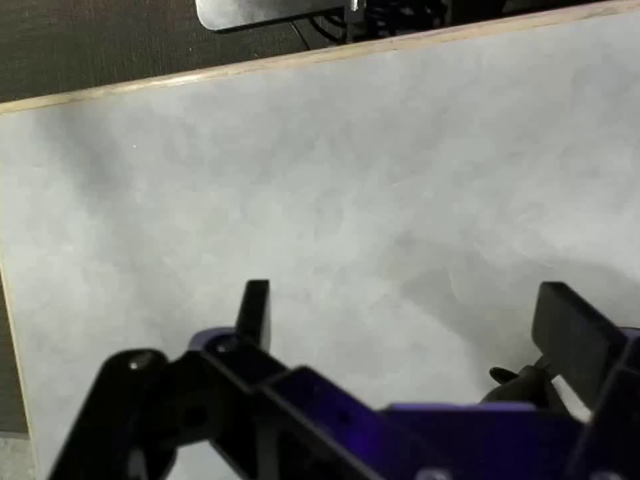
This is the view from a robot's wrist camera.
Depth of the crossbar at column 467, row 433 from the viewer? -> approx. 89 millimetres
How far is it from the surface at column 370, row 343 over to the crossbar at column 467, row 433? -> approx. 390 millimetres
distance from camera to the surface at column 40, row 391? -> approx. 588 millimetres
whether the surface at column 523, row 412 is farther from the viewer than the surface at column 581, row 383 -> no
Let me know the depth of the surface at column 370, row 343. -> approx. 473 millimetres
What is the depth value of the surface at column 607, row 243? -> approx. 411 millimetres
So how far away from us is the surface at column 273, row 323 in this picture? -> approx. 496 millimetres
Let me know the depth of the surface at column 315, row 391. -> approx. 91 millimetres
